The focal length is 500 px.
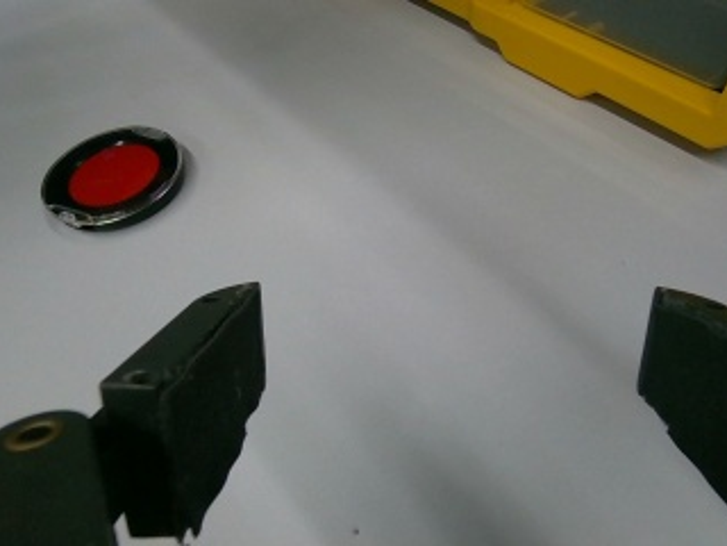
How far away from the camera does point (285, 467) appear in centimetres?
15.6

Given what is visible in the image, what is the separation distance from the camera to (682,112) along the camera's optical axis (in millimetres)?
202

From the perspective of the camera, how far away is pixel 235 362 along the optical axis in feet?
0.282

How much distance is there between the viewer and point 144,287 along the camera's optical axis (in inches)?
8.08

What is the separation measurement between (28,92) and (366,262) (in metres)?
0.246

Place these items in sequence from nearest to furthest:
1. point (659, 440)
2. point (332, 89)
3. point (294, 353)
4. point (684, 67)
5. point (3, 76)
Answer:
point (659, 440), point (294, 353), point (684, 67), point (332, 89), point (3, 76)

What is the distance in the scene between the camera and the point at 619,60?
0.719ft

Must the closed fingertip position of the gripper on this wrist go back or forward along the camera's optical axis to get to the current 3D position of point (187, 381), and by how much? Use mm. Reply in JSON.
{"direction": "back", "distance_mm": 40}

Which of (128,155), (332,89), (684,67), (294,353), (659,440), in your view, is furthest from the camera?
(332,89)

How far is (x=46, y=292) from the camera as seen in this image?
0.691 feet

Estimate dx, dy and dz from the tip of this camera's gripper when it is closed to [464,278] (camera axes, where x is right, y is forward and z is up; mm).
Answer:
(21, 76, 4)

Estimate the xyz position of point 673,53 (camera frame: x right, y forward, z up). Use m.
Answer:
(0.136, 0.205, 0.097)

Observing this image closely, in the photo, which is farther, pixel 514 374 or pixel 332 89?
pixel 332 89

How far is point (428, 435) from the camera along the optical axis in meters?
0.155

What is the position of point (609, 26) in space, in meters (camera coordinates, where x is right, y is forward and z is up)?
(0.116, 0.222, 0.116)

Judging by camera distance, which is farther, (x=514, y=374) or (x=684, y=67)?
(x=684, y=67)

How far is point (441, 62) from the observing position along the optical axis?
10.71 inches

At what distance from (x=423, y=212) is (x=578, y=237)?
0.064 meters

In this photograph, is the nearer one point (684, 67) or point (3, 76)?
point (684, 67)

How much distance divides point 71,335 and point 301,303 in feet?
0.289

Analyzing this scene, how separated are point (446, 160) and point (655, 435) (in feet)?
0.460

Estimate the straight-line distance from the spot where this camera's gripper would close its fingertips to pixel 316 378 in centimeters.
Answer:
7.5

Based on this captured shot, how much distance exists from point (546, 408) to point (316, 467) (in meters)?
0.075

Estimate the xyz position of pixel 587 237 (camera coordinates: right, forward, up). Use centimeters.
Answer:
(8.9, 19.0, 1.4)

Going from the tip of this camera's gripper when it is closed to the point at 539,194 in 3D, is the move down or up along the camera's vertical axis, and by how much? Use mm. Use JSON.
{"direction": "up", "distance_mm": 40}

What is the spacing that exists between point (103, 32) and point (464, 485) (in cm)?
35.4

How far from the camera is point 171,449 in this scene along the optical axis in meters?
0.068
